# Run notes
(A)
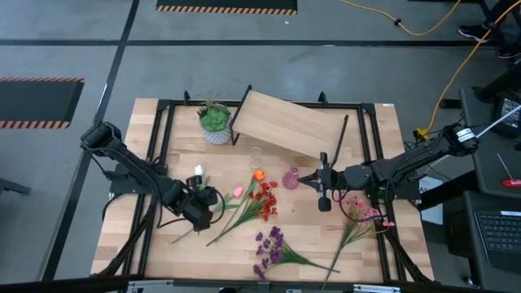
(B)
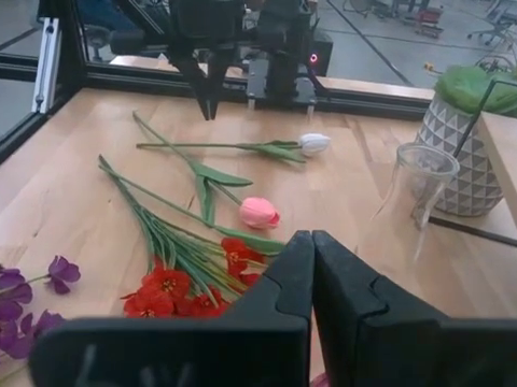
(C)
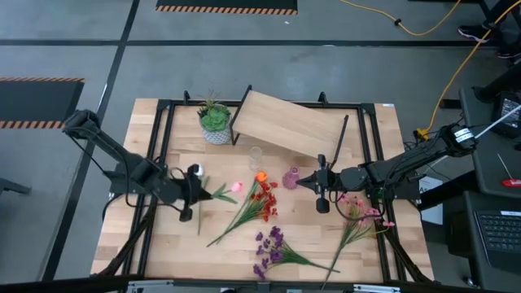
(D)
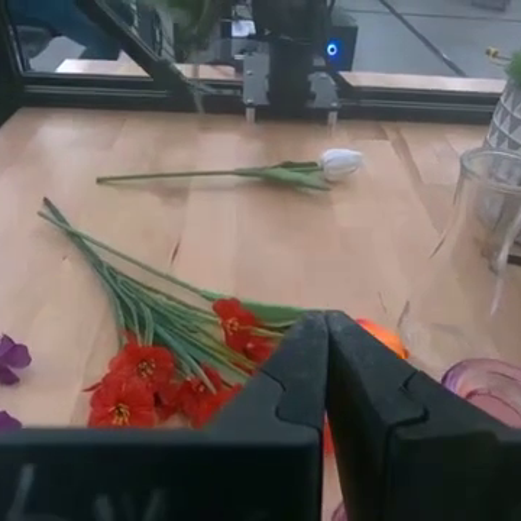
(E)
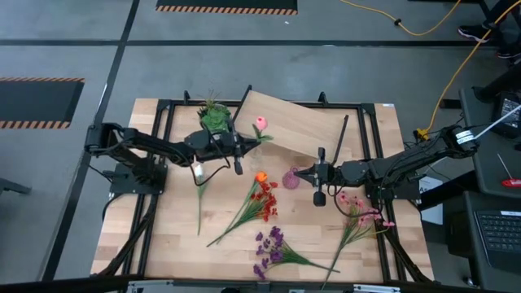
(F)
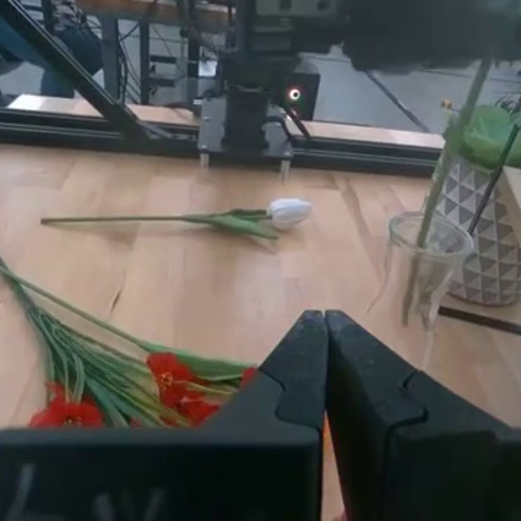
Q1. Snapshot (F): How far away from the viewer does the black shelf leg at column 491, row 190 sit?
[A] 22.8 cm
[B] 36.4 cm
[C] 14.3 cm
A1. [B]

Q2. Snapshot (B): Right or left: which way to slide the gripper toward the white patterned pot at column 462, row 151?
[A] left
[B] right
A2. [B]

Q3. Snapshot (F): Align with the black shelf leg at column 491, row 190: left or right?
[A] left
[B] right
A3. [B]

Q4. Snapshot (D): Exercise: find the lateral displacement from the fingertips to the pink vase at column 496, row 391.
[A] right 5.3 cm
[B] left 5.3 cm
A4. [A]

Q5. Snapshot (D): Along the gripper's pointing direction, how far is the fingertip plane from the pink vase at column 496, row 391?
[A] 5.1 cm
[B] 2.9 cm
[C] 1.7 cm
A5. [C]

